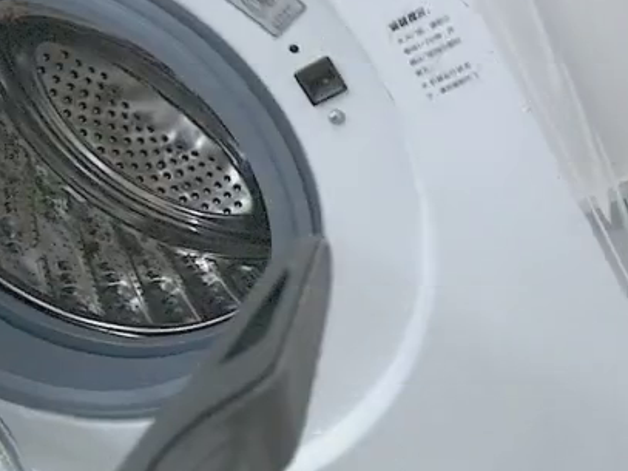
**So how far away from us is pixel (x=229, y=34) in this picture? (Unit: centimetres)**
42.6

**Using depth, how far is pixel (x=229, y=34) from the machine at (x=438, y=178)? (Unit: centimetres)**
13.8

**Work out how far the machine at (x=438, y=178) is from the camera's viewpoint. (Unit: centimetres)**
42.5

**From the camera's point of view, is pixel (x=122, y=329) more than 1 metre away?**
no

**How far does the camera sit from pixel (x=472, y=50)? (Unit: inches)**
14.9

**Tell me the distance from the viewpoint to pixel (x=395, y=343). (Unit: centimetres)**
51.6

